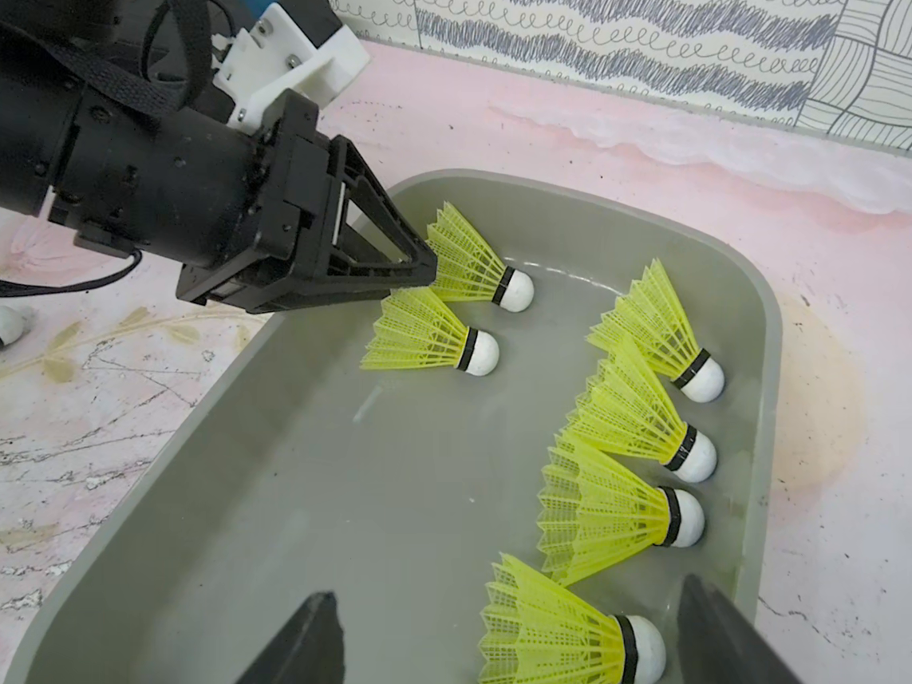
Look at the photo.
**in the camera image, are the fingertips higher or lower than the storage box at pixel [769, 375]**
The fingertips are lower in the camera image.

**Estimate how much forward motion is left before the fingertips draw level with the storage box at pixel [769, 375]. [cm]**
16.2 cm or so.

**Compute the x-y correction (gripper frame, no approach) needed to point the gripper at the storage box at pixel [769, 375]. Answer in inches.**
It's 5.1 in right and 2.2 in down.

